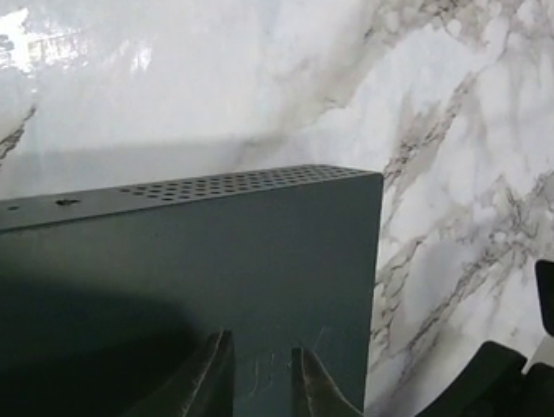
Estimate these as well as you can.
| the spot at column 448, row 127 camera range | 30 centimeters |
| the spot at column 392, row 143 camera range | 26 centimeters |
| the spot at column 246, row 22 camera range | 18 centimeters |
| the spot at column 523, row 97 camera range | 37 centimeters |
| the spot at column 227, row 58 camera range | 18 centimeters |
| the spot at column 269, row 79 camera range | 20 centimeters |
